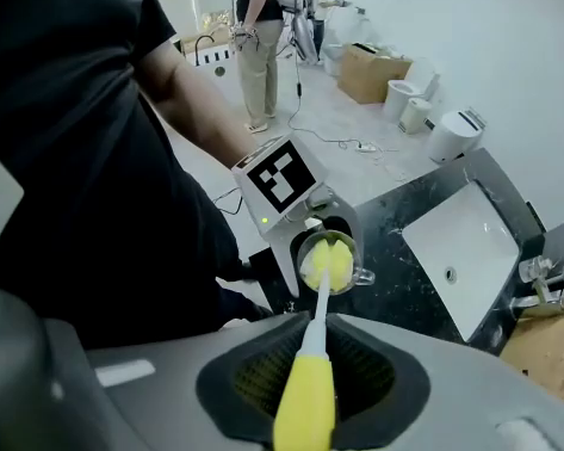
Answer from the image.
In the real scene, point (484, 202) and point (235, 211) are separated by 143.2 centimetres, point to point.
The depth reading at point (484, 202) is 35.7 centimetres.
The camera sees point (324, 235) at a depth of 22.7 centimetres.
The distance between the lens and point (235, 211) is 138.5 centimetres.
